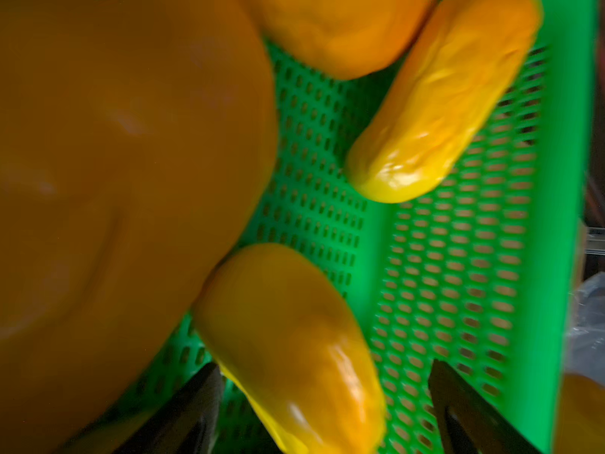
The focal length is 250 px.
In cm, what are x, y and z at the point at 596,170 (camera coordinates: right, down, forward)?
(36.9, -6.7, 29.2)

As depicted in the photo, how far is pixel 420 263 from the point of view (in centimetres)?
15.7

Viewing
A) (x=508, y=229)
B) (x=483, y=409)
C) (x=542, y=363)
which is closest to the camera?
(x=483, y=409)

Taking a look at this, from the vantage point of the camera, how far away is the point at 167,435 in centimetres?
6.5

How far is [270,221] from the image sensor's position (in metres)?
0.14

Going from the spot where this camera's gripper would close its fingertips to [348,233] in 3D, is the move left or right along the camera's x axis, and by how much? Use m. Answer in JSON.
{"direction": "right", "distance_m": 0.024}

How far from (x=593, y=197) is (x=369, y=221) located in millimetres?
417

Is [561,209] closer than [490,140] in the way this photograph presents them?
Yes

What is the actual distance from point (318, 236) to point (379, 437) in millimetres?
97

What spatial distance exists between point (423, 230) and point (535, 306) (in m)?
0.07

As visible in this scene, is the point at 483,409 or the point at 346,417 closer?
the point at 483,409

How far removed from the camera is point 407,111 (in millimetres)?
124

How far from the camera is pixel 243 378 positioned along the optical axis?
102mm

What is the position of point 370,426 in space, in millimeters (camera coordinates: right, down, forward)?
(30, 81, 108)

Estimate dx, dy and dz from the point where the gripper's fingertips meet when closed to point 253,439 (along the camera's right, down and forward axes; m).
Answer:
(-0.032, 0.053, 0.040)

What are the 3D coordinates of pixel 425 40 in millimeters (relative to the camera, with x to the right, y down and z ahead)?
(60, -85, 121)

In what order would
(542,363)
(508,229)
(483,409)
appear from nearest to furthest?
(483,409)
(542,363)
(508,229)

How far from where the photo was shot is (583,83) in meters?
0.11

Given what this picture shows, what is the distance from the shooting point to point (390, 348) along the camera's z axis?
0.528ft

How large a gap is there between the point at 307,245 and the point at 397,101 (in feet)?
0.28

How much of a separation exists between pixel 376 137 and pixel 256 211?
74mm

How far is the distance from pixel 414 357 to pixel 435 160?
10.7 centimetres

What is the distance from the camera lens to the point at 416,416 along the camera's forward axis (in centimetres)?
13.7

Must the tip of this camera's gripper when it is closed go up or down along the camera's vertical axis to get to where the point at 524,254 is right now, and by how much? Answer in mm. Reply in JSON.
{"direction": "up", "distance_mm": 39}

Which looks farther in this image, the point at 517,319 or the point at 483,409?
the point at 517,319

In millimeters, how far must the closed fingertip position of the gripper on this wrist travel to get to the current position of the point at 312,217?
80

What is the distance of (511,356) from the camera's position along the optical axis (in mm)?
109
